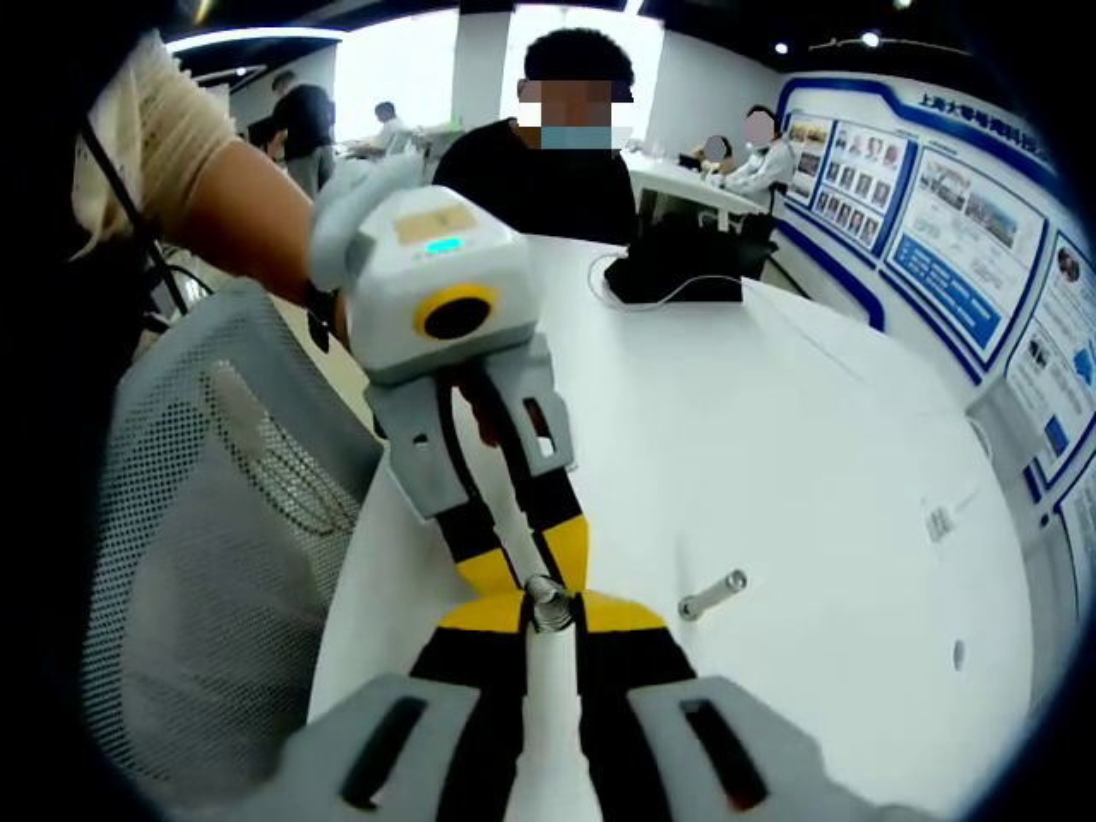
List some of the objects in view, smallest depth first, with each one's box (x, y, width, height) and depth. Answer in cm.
- silver metal cylinder: [678, 569, 69, 53]; 15.0 cm
- black bag: [605, 214, 137, 89]; 40.6 cm
- white table: [622, 152, 143, 79]; 155.4 cm
- gray mesh chair: [385, 130, 28, 26]; 264.7 cm

